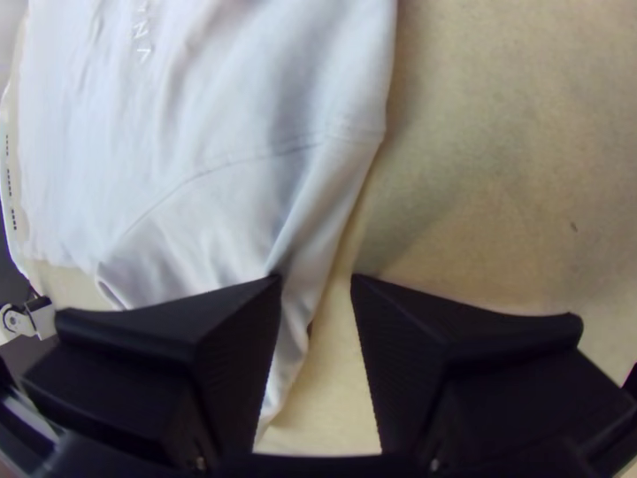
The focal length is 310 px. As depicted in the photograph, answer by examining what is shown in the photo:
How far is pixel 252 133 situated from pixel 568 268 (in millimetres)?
130

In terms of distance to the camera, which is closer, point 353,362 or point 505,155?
point 505,155

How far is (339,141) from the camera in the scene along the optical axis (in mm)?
98

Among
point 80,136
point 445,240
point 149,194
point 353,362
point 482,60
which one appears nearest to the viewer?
point 482,60

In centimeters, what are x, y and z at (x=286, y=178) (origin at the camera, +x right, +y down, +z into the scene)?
(-1.2, -2.2, 11.0)

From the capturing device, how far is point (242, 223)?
4.82 inches

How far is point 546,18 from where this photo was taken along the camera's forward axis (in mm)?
58

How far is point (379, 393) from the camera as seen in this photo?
82 millimetres

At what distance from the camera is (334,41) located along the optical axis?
92 mm

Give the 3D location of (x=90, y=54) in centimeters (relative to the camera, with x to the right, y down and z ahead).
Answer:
(-18.1, -13.7, 15.3)

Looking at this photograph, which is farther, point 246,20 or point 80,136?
point 80,136

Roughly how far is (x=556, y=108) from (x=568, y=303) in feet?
0.231

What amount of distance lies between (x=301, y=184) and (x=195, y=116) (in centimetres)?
6.6

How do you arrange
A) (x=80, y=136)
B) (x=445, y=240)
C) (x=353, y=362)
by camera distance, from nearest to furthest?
(x=445, y=240), (x=353, y=362), (x=80, y=136)

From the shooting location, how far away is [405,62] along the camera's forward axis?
0.279 ft

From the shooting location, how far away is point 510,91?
7.4cm

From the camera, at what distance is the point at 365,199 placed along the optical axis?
0.105m

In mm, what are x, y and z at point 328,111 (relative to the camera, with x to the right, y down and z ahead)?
(4, -44, 99)

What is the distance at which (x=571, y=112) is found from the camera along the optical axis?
66 millimetres

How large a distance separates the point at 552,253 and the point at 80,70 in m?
0.326

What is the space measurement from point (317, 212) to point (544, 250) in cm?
8.3

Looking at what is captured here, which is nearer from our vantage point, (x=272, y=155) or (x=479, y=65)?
(x=479, y=65)

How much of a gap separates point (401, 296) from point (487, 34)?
8.7 cm
